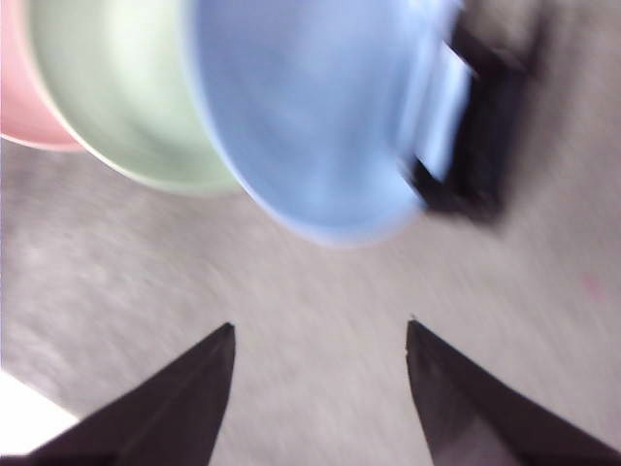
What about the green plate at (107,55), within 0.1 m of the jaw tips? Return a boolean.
false
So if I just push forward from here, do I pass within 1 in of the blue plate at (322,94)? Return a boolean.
false
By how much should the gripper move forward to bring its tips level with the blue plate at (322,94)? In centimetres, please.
18.4 cm
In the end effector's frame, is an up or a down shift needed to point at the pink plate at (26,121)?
up
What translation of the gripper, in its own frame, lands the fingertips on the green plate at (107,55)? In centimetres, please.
14.7 cm left / 7.6 cm up / 22.5 cm forward
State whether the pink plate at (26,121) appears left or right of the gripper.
left
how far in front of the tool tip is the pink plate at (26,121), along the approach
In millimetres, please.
272 mm
